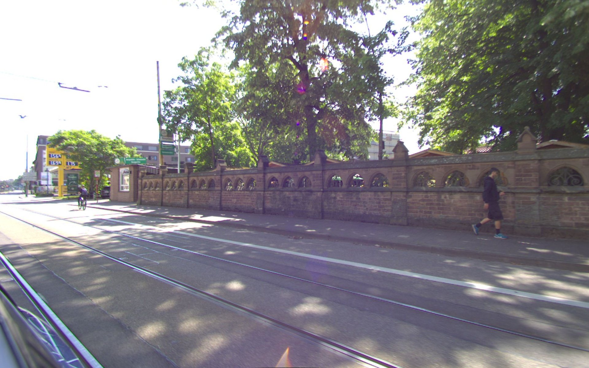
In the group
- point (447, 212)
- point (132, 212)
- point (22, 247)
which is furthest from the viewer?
point (132, 212)

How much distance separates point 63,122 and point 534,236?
24.1 metres

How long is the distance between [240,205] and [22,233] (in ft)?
28.6

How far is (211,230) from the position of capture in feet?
39.1

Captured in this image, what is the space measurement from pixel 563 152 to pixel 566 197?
113 centimetres

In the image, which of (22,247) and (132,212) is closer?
(22,247)

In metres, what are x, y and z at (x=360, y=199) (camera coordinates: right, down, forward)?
(2.68, 0.62, 11.55)

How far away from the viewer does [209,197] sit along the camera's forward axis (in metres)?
18.1

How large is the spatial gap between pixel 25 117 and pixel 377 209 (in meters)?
20.5

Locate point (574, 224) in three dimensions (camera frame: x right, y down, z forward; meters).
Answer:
(7.07, 1.01, 7.61)

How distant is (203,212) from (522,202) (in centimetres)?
1501

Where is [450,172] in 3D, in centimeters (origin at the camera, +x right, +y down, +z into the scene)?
(502, -32, 956)

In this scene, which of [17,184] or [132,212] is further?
[17,184]

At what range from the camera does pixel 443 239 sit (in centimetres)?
828

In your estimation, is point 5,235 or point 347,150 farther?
point 347,150

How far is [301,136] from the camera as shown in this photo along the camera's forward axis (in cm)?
2028

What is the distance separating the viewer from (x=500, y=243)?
781cm

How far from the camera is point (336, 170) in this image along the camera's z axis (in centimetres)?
1229

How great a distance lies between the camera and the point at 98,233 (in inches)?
408

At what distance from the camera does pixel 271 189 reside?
1483 centimetres

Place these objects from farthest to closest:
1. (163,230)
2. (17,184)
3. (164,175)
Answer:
1. (17,184)
2. (164,175)
3. (163,230)

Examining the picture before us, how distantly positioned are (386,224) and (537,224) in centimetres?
416

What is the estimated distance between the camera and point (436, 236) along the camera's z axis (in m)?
8.77
